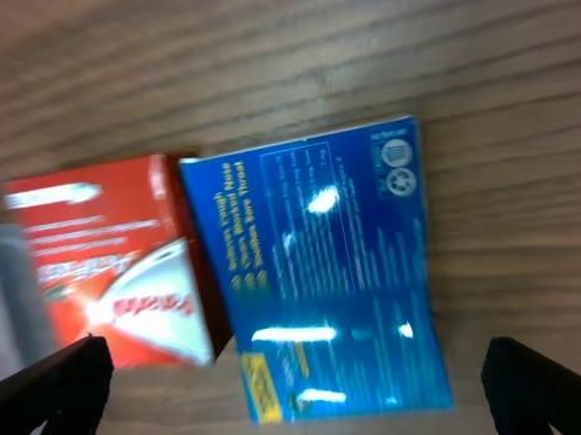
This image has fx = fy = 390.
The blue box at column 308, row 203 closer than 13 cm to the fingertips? yes
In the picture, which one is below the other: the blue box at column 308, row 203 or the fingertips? the fingertips
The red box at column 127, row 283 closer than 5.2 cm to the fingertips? no
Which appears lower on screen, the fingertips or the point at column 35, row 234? the fingertips
